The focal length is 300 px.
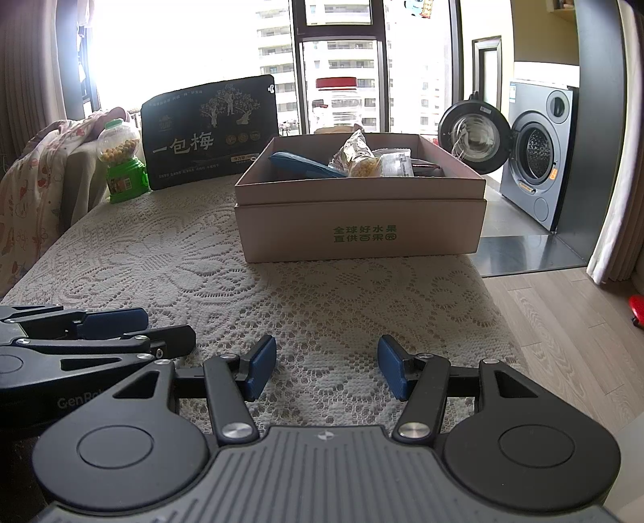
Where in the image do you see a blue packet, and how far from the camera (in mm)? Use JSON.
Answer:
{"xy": [306, 165], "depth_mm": 257}

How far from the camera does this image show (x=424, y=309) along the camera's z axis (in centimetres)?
18.7

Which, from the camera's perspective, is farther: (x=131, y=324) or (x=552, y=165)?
(x=552, y=165)

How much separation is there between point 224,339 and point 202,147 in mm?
373

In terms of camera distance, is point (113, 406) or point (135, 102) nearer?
point (113, 406)

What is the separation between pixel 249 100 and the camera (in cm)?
41.5

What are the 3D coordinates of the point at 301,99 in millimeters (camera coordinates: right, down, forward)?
(-190, -1400, 2135)

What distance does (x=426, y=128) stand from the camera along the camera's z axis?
232.6cm

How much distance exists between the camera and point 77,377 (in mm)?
72

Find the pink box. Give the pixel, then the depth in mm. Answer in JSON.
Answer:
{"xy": [362, 229], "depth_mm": 224}

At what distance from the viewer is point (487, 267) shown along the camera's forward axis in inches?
43.40

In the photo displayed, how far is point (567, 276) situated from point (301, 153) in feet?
4.147

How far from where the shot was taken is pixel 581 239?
3.567 ft

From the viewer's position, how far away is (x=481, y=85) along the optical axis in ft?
5.739

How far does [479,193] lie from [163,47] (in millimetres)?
2842

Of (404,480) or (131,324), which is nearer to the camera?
(404,480)

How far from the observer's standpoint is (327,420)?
5.12 inches

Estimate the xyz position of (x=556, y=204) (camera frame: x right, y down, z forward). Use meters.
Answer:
(1.230, -0.361, 1.220)

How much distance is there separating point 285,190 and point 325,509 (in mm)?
198
